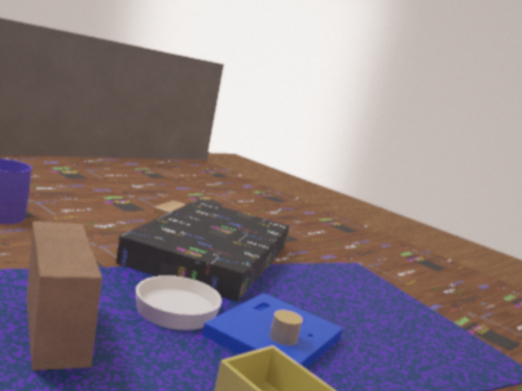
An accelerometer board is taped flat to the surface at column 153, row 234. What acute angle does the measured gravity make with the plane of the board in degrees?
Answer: 90°
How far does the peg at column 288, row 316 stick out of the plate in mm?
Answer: 24 millimeters
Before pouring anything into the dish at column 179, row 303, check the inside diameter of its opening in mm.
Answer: 88 millimeters
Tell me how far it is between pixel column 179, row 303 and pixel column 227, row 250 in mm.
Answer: 120 millimeters
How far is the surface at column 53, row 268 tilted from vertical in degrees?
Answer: 90°
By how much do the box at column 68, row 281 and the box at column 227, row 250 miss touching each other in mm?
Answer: 113 millimeters
